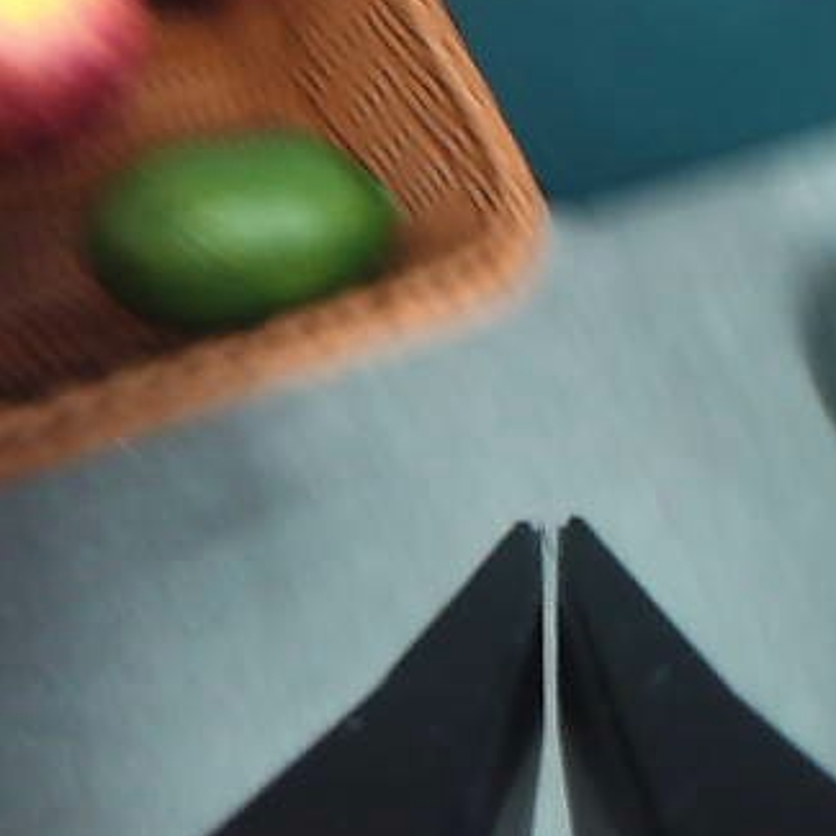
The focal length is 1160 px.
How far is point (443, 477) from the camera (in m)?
0.367
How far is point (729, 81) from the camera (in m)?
0.476
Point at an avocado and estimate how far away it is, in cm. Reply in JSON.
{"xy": [240, 225], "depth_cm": 31.9}
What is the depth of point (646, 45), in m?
0.471
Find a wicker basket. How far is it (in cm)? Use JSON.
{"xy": [446, 68], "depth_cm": 36.1}
